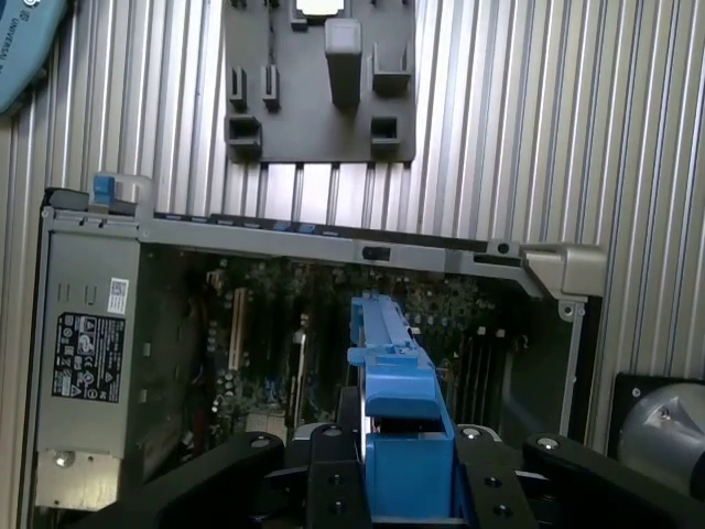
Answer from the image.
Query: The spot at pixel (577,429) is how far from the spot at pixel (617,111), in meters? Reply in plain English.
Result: Roughly 0.36 metres in a straight line.
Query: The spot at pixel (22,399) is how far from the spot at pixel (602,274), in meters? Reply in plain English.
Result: Roughly 0.61 metres in a straight line.
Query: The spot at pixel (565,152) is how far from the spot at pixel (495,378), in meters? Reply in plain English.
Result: Roughly 0.26 metres in a straight line.
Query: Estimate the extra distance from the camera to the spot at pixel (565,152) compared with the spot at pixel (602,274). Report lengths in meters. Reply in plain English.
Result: 0.16 metres behind.
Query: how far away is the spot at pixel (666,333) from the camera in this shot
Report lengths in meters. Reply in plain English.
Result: 0.49 metres or so.
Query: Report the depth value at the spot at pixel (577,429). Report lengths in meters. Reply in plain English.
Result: 0.33 metres from the camera.
